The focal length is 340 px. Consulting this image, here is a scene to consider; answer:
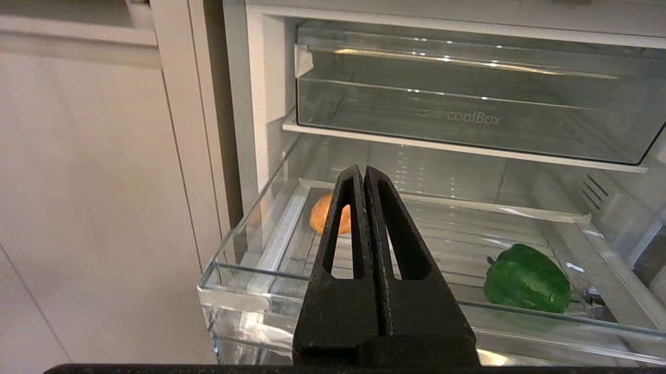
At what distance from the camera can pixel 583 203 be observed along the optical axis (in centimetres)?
51.2

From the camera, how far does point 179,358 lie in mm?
753

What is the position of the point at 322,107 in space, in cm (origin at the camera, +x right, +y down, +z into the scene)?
(-1.6, -10.9, 46.1)

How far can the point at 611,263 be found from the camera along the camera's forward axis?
0.422m

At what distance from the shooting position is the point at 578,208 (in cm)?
51.4

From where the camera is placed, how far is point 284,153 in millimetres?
505

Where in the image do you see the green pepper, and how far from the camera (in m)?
(526,279), 0.372 m

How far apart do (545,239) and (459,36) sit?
336 millimetres

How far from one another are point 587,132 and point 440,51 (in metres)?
0.221

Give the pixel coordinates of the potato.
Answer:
(322, 214)

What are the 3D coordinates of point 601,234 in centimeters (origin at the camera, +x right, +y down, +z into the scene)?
(37.6, 6.6, 46.7)

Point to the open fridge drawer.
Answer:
(249, 283)

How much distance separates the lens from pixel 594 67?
391 mm

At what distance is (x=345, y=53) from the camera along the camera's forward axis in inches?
16.48

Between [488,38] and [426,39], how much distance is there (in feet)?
0.237

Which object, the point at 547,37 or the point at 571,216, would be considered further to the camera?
the point at 571,216

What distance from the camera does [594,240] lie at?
45.9cm

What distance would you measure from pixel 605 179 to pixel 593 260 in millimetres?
123
